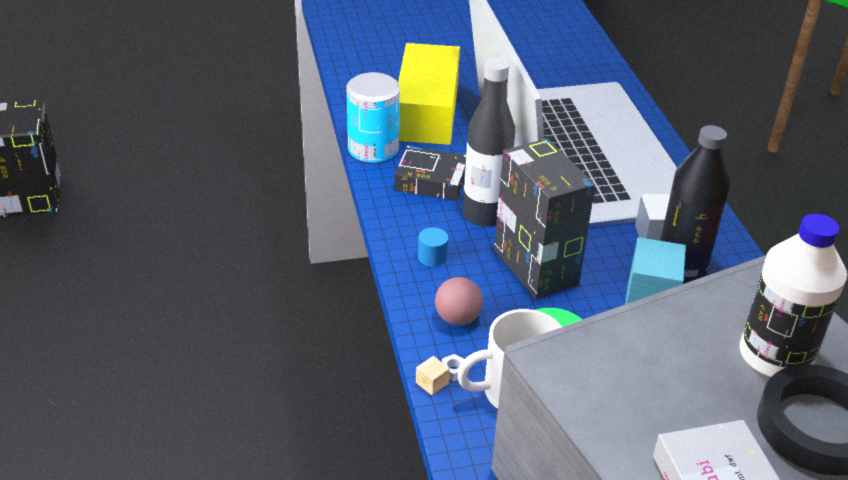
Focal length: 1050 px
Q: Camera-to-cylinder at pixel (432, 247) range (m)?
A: 1.31 m
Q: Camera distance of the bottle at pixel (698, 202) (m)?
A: 1.23 m
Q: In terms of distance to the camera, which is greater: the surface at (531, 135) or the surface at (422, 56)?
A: the surface at (422, 56)
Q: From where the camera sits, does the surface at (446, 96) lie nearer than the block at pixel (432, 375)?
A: no
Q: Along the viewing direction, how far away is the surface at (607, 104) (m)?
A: 1.62 m
